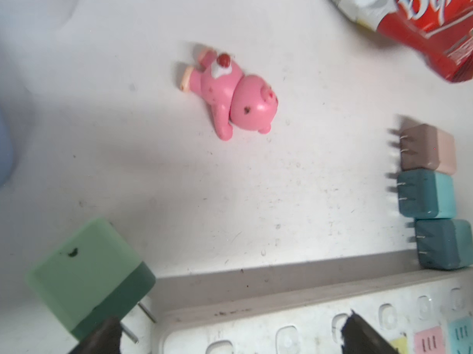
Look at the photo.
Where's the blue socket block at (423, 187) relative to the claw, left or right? right
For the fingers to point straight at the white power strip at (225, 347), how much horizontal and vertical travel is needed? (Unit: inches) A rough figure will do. left 0 inches, down 2 inches
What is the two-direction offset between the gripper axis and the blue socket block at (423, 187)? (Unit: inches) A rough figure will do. right 7 inches, down 1 inch
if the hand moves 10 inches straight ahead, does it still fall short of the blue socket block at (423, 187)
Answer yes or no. no
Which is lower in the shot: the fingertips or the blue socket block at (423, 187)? the fingertips
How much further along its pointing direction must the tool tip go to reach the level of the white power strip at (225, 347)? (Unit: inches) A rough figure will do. 1 inch
